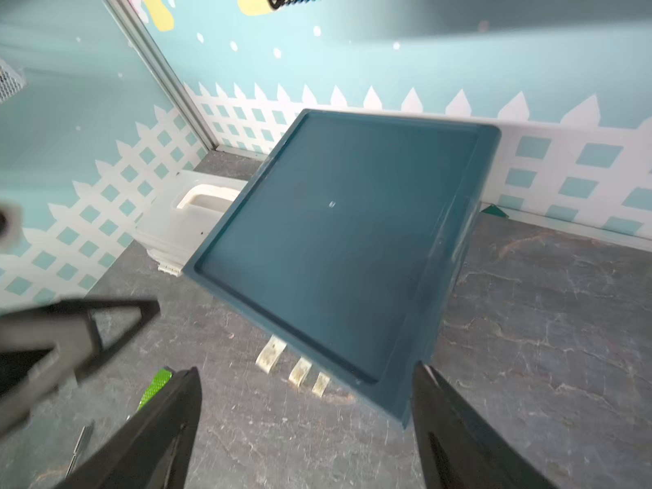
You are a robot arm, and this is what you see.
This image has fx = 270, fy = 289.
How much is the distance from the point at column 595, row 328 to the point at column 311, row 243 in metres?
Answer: 0.344
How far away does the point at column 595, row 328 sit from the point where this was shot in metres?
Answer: 0.336
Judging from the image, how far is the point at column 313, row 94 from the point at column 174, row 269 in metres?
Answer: 0.373
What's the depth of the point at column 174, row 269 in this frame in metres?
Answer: 0.445
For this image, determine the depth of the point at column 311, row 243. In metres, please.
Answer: 0.212
